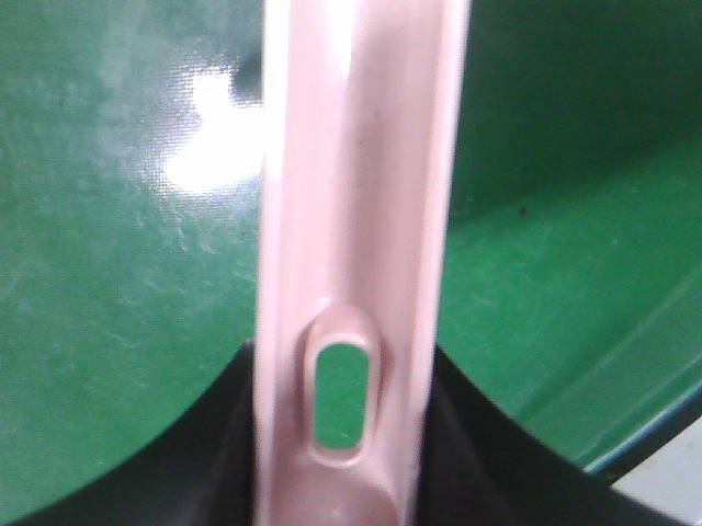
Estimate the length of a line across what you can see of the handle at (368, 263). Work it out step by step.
Physical size: about 3.4 cm
Edge pixels: (260, 260), (441, 265)
Apparent size = sqrt((441 - 260)^2 + (265 - 260)^2) = 181 px
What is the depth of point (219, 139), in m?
0.167
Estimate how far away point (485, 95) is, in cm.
15.6
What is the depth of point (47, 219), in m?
0.185
